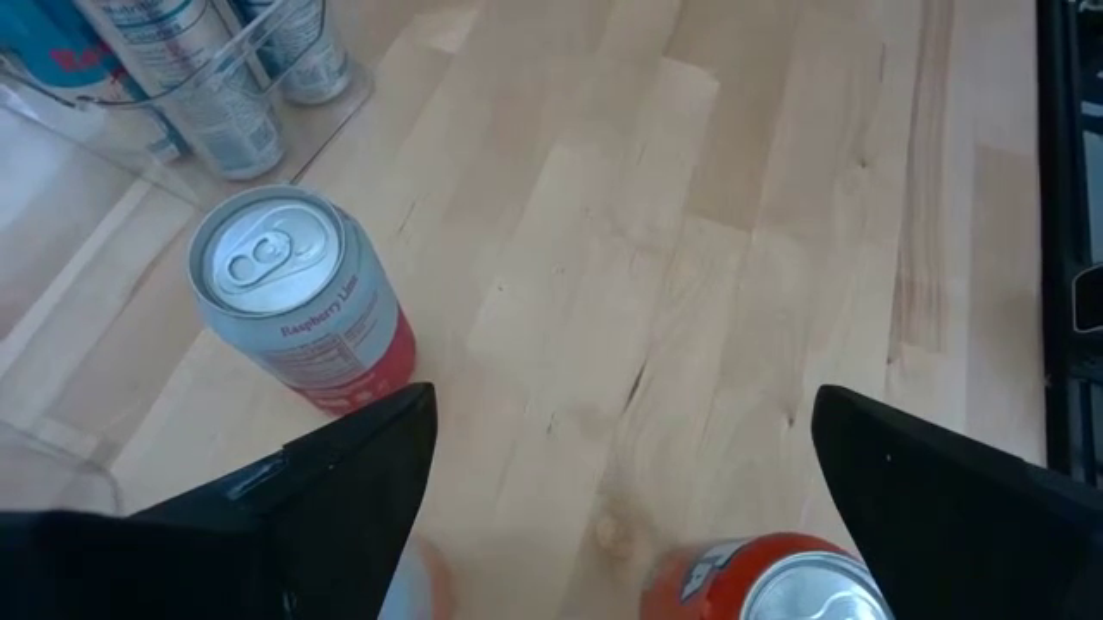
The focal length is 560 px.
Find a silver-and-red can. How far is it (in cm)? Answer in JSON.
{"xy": [295, 310], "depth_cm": 19.6}
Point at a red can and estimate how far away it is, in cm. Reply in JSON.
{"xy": [778, 584], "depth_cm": 16.6}
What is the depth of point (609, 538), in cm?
28.2
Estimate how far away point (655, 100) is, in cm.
40.2
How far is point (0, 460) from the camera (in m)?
0.278
